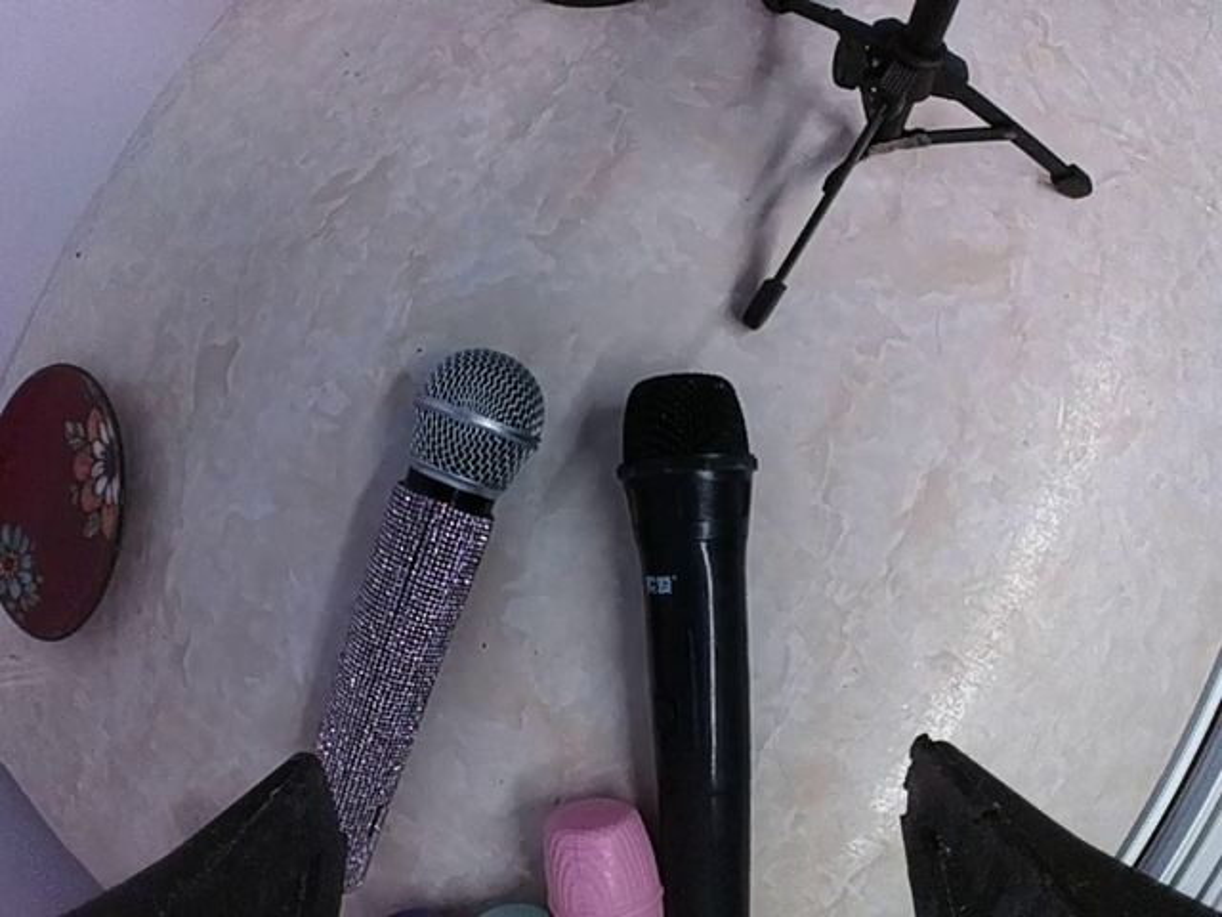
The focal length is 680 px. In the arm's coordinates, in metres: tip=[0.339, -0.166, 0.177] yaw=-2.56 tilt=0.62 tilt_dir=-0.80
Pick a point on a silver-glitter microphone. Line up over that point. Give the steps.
Silver-glitter microphone: at (482, 402)
Spot straight below the gripper: (669, 664)
Gap right in the picture ≈ -0.062 m
Gap up in the picture ≈ 0.092 m
Picture right, in the arm's axes = (cos(yaw), sin(yaw)) = (cos(-2.56), sin(-2.56)) = (-0.836, -0.549)
Picture up, in the arm's axes = (-sin(yaw), cos(yaw)) = (0.549, -0.836)
Move = gap right × picture right + gap up × picture up = -0.062 × (-0.836, -0.549) + 0.092 × (0.549, -0.836) = (0.102, -0.043) m
Target = tip + move = (0.339, -0.166) + (0.102, -0.043) = (0.441, -0.209) m
Length of the move = √(0.102² + (-0.043)²) = 0.111 m
Lined up before the move (within 0.02 m)? 0.111 ≥ 0.02, so no
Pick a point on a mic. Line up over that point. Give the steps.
Mic: at (690, 467)
Spot straight below the gripper: (669, 664)
Gap right in the picture ≈ 0.009 m
Gap up in the picture ≈ 0.067 m
Picture right, in the arm's axes = (cos(yaw), sin(yaw)) = (cos(-2.56), sin(-2.56)) = (-0.836, -0.549)
Picture up, in the arm's axes = (-sin(yaw), cos(yaw)) = (0.549, -0.836)
Move = gap right × picture right + gap up × picture up = 0.009 × (-0.836, -0.549) + 0.067 × (0.549, -0.836) = (0.029, -0.061) m
Target = tip + move = (0.339, -0.166) + (0.029, -0.061) = (0.368, -0.227) m
Length of the move = √(0.029² + (-0.061)²) = 0.068 m
Lined up before the move (within 0.02 m)? 0.068 ≥ 0.02, so no
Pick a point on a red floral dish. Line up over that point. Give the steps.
Red floral dish: at (62, 449)
Spot straight below the gripper: (669, 664)
Gap right in the picture ≈ -0.347 m
Gap up in the picture ≈ 0.095 m
Picture right, in the arm's axes = (cos(yaw), sin(yaw)) = (cos(-2.56), sin(-2.56)) = (-0.836, -0.549)
Picture up, in the arm's axes = (-sin(yaw), cos(yaw)) = (0.549, -0.836)
Move = gap right × picture right + gap up × picture up = -0.347 × (-0.836, -0.549) + 0.095 × (0.549, -0.836) = (0.342, 0.111) m
Target = tip + move = (0.339, -0.166) + (0.342, 0.111) = (0.681, -0.055) m
Length of the move = √(0.342² + 0.111²) = 0.360 m
Lined up before the move (within 0.02 m)? 0.360 ≥ 0.02, so no
